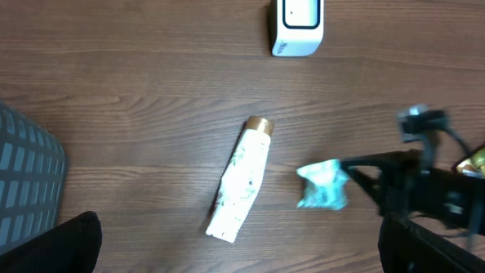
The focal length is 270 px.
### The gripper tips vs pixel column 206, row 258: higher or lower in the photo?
higher

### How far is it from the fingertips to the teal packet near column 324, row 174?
~358 millimetres

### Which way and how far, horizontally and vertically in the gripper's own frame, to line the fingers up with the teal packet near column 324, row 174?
right 142 millimetres / down 173 millimetres

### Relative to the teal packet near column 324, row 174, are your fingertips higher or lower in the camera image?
lower

